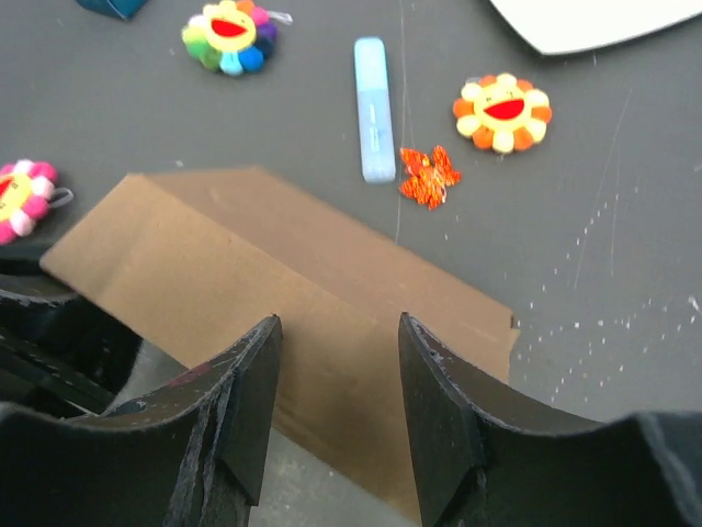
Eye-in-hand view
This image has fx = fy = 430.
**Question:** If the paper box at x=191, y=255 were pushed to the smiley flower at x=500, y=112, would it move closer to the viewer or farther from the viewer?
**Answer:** Farther.

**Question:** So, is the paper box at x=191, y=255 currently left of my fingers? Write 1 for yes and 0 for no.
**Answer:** 1

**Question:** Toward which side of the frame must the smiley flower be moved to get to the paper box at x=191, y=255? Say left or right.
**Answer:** Left.

